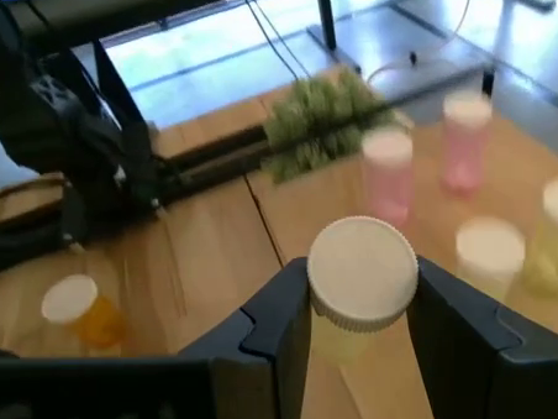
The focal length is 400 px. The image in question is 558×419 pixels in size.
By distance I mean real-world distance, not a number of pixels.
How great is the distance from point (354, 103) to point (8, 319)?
434 mm

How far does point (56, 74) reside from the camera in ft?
2.497

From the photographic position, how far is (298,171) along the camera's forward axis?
371 mm

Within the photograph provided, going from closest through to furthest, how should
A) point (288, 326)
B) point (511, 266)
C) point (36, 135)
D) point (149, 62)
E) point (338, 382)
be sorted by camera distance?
point (288, 326) < point (511, 266) < point (338, 382) < point (36, 135) < point (149, 62)

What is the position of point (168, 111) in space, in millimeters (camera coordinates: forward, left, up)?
(2417, 640, 574)

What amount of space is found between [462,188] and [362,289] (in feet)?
0.620

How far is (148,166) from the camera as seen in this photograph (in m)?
0.538

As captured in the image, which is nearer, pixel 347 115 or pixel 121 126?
pixel 347 115

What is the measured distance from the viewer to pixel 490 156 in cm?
26.5

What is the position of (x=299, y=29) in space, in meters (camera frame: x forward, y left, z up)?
(2.790, -0.148, 1.271)

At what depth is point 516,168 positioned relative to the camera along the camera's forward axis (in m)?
0.252

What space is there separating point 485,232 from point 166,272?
14.62 inches

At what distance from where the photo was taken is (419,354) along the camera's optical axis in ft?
0.290

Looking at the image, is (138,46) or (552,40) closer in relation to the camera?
(552,40)

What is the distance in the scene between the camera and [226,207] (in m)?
0.507

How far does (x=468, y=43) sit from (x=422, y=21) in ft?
1.428

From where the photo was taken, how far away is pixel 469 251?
151 millimetres

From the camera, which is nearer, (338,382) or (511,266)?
(511,266)

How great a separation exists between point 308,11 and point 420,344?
10.698ft

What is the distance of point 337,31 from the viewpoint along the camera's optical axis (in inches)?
104.92

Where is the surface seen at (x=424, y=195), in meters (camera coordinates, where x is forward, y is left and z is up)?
(0.255, -0.096, 0.009)

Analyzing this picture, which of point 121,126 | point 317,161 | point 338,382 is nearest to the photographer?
point 338,382

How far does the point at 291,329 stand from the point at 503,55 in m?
2.520
